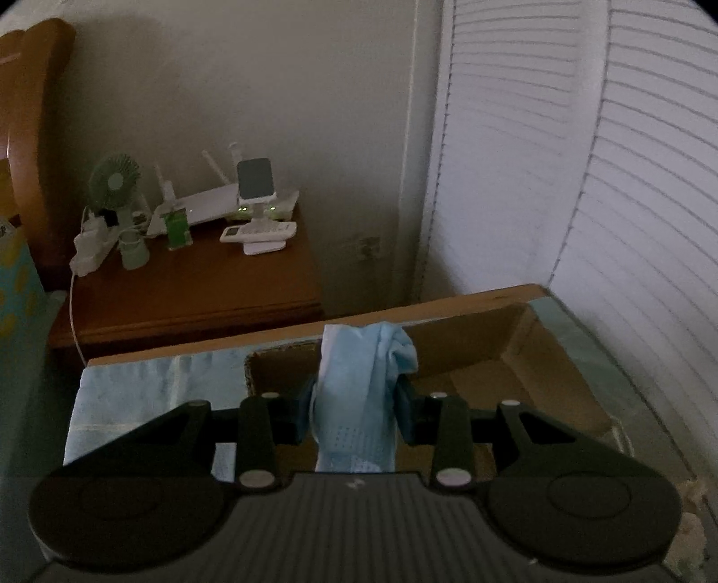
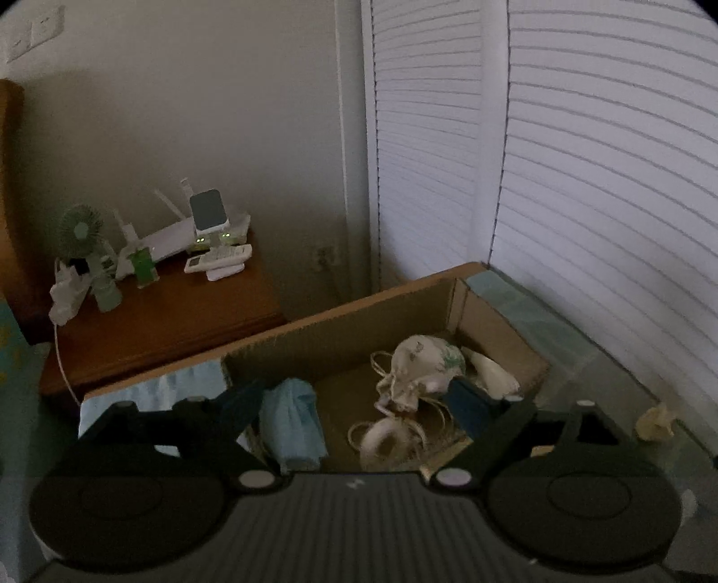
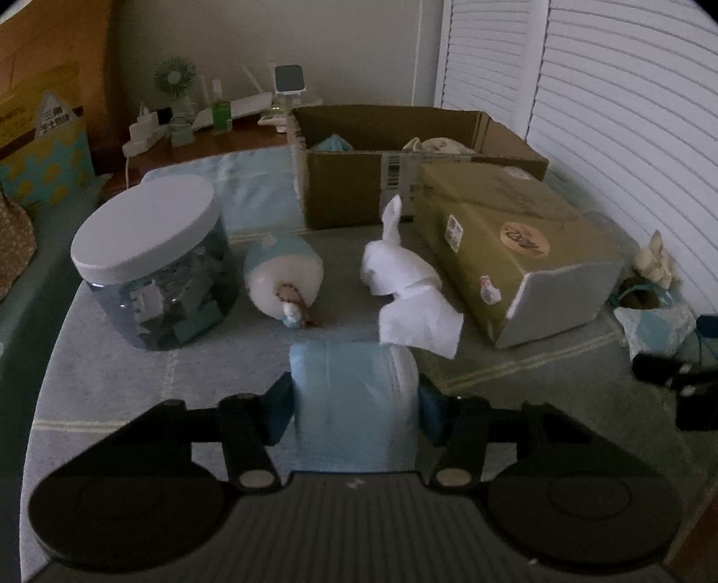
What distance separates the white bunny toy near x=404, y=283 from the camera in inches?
About 7.1 in
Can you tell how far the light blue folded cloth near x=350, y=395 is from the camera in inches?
About 4.5 in
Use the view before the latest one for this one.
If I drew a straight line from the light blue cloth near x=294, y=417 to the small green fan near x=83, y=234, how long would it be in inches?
About 21.1 in
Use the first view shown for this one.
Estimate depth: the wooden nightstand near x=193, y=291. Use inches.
About 18.1 in
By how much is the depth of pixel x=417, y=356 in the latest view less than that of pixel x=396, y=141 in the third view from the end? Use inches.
22.4 in
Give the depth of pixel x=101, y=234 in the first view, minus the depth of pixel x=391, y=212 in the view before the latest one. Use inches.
-12.1 in
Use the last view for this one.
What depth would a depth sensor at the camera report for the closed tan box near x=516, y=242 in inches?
About 6.1 in
